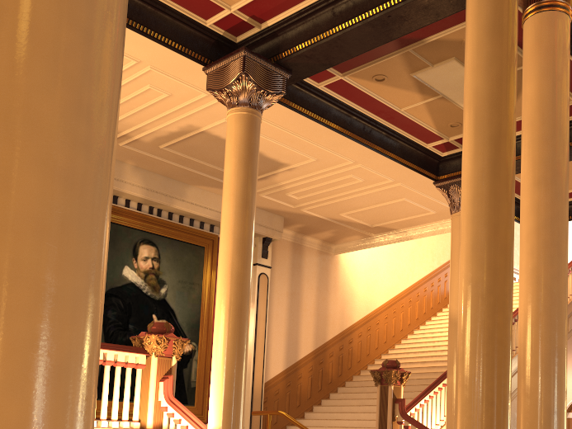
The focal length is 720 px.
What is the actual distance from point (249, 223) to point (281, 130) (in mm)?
3336

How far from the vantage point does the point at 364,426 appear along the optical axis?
1305cm

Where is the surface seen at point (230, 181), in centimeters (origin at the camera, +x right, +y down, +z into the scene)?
(-56, -32, 751)

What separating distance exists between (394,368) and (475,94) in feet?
21.8

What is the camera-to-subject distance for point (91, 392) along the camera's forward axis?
5.05ft

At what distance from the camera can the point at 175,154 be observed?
11545 mm

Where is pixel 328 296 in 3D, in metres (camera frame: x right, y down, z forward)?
(0.94, 1.79, 15.74)

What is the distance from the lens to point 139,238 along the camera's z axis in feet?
40.4

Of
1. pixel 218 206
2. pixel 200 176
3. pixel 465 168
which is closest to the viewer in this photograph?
pixel 465 168

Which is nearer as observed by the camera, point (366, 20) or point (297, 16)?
point (366, 20)

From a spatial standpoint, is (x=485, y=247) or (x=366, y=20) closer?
(x=485, y=247)

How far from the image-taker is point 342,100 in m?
9.19

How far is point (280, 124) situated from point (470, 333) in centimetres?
629

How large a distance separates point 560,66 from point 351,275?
11.1 m

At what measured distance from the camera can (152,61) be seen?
889 centimetres

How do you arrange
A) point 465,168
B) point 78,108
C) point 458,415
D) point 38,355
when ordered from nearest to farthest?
point 38,355, point 78,108, point 458,415, point 465,168

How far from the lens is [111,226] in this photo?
12009 millimetres

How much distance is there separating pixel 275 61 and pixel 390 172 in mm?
4355

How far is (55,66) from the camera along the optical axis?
161 centimetres

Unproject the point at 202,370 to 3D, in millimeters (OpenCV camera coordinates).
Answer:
(-1463, 2749, 12638)

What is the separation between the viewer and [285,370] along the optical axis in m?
14.4

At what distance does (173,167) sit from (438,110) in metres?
4.62

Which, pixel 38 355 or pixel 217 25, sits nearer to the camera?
pixel 38 355
